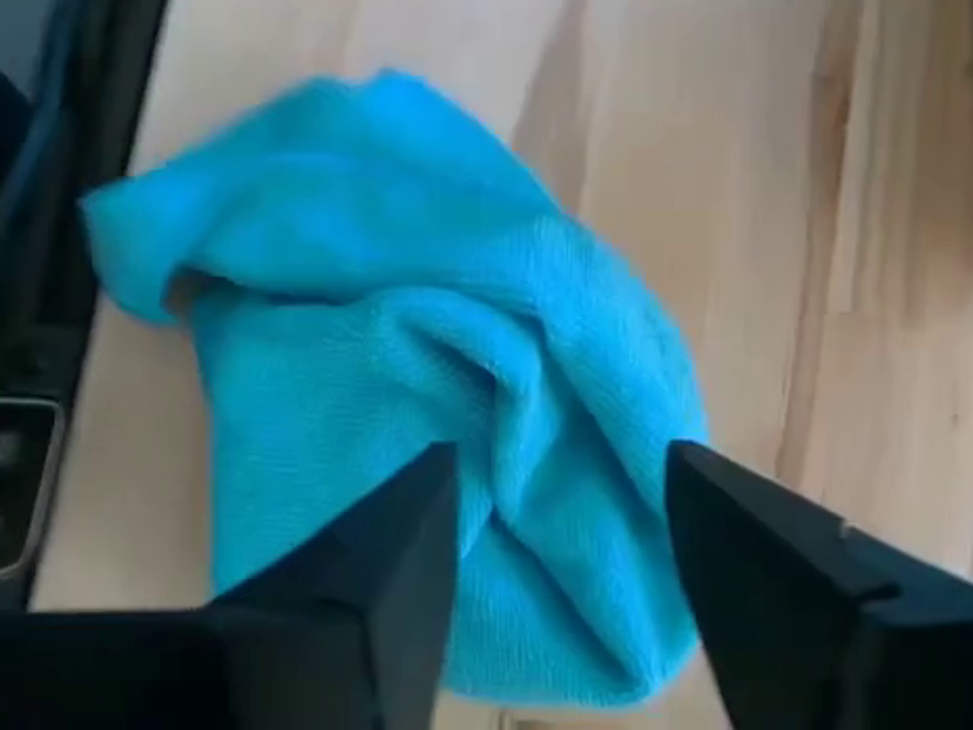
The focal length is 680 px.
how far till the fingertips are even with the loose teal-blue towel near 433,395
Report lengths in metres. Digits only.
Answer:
0.056
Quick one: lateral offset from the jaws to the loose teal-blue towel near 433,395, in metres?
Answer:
left: 0.029
